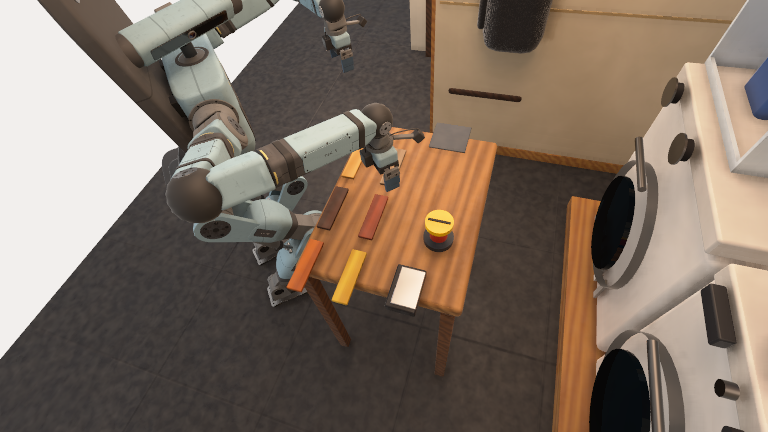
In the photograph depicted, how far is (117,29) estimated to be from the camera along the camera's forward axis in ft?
3.212

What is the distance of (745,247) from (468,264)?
2.244 ft

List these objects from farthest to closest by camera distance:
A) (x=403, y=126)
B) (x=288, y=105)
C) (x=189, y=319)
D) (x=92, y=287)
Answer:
(x=288, y=105), (x=403, y=126), (x=92, y=287), (x=189, y=319)

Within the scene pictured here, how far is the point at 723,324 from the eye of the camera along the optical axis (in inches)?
32.92

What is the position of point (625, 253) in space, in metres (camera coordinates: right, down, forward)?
(1.009, 0.157, 1.577)

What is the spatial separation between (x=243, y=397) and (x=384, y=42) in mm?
2992

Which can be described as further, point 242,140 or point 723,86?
point 723,86

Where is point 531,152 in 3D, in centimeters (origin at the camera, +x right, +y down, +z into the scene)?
(94.7, -40.8, 242.3)

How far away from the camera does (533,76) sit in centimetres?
201.3

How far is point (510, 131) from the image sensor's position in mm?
2352

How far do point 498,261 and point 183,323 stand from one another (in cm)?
174.5

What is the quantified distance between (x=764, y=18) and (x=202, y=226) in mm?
1974

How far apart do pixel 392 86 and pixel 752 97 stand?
2.242 m

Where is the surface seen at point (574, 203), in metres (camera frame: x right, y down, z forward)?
(1.083, -0.071, 2.146)

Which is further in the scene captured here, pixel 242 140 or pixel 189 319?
pixel 189 319

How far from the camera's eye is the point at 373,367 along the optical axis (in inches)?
71.71

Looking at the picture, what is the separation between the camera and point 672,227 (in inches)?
48.88

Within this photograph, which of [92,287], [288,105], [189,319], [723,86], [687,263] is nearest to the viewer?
[687,263]

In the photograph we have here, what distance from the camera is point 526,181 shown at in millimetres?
2377

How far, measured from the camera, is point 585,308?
5.918 ft

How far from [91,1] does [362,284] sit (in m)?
0.992

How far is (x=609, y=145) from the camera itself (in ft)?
7.262
